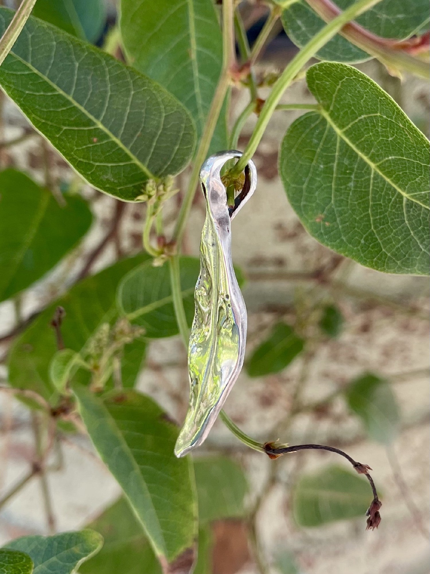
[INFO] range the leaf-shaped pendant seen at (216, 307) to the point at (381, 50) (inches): 3
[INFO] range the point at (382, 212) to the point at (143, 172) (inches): 2
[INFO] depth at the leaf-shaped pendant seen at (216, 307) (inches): 4
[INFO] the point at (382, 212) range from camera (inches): 5
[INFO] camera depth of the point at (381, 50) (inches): 5
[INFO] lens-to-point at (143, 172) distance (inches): 5
